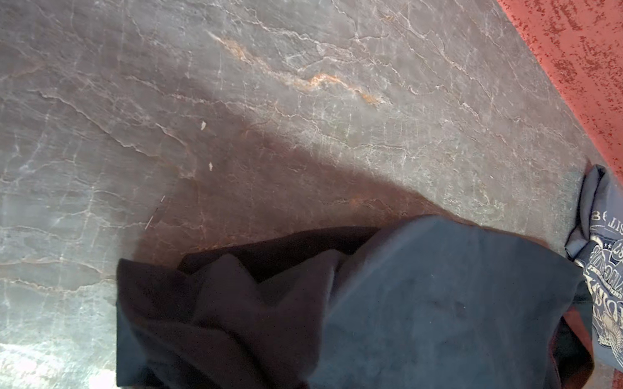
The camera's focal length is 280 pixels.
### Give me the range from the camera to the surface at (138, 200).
Approximately 179 millimetres.

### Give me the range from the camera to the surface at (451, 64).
Approximately 374 millimetres.

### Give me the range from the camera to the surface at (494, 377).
Approximately 362 millimetres.

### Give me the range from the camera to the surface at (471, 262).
Approximately 366 millimetres.

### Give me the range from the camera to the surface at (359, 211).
Approximately 285 millimetres.

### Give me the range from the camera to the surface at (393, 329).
Approximately 283 millimetres.

